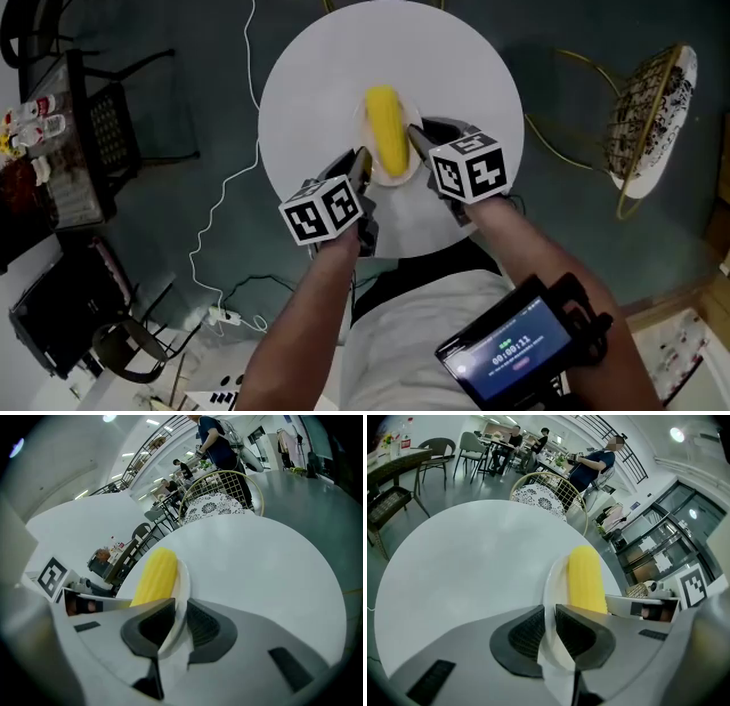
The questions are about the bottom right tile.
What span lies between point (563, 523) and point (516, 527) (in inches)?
6.39

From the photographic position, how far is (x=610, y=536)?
3525 millimetres

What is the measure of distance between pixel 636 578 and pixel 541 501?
3.806 metres

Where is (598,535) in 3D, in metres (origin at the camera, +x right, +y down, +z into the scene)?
(1.931, -0.963, 3.358)

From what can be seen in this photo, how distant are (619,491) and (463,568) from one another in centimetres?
623.8

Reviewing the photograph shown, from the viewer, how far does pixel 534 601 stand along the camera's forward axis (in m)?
0.120

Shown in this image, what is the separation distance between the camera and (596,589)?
0.129m

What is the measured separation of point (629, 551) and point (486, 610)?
14.247ft

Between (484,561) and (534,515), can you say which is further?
(534,515)

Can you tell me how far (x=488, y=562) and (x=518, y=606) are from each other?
0.216 ft

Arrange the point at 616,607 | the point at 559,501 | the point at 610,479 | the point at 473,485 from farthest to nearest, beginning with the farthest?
the point at 610,479 > the point at 473,485 > the point at 559,501 > the point at 616,607

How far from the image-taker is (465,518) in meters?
0.109

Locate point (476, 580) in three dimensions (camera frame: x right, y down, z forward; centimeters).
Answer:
(-8.0, 2.3, 9.0)

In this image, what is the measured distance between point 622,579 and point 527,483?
353.1 cm

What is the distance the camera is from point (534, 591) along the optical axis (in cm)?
12.7

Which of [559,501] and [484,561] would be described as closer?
[484,561]

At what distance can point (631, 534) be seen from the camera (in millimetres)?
3063

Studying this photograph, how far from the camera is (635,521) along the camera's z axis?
9.812ft

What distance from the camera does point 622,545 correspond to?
3.342 m

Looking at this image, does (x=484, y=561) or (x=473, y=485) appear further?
(x=473, y=485)

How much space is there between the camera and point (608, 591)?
0.239m

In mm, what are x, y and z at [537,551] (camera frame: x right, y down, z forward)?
(-19, -16, 166)

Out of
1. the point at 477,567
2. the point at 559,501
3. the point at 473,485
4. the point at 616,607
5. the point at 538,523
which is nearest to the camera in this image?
the point at 477,567
